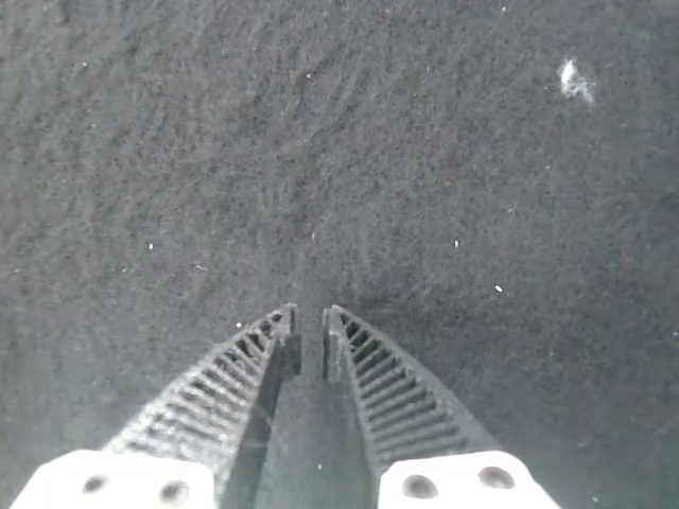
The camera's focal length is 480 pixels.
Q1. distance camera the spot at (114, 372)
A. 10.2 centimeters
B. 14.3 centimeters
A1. B.

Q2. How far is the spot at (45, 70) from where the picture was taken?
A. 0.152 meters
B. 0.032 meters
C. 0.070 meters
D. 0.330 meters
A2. A.

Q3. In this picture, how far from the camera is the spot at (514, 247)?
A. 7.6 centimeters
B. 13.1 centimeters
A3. B.

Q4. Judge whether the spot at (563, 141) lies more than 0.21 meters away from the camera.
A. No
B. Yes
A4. A.

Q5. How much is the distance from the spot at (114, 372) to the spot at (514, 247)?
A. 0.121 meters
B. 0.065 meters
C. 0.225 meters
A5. A.

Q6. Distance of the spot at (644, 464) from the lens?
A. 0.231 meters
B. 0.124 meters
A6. B.

